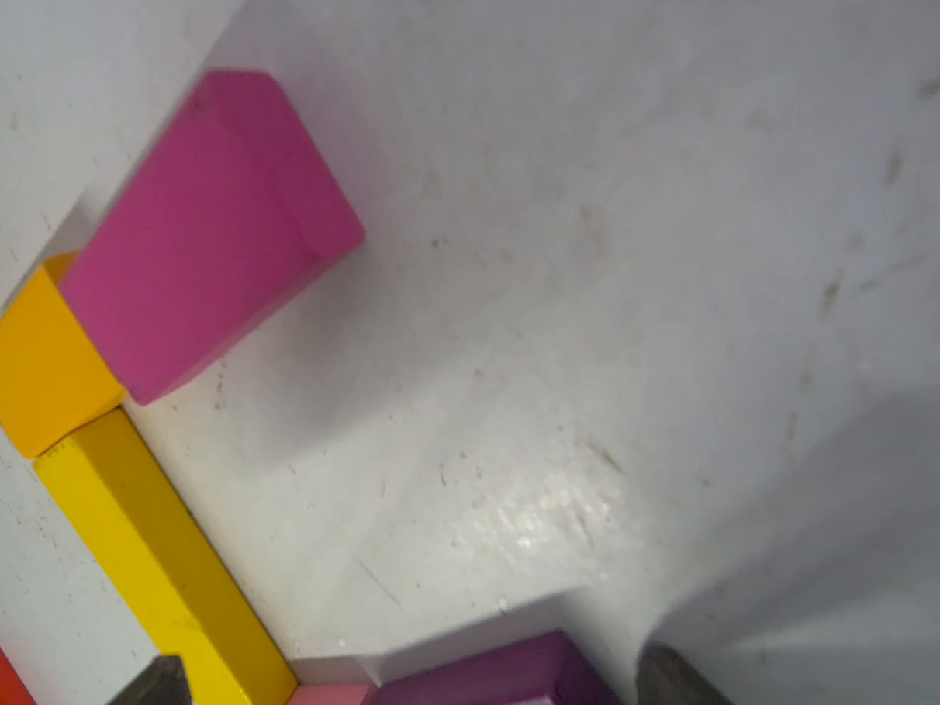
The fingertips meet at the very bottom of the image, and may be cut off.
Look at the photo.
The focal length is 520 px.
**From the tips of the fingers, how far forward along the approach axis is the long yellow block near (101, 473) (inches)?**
Around 1.7in.

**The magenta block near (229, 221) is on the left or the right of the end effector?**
Left.

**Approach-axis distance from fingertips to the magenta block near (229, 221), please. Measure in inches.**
Around 0.7in.

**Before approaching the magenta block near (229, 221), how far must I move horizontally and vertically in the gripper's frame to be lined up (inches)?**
Left 1.1in; up 2.9in.

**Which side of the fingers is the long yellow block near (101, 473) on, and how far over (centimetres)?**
Left 7.8cm.

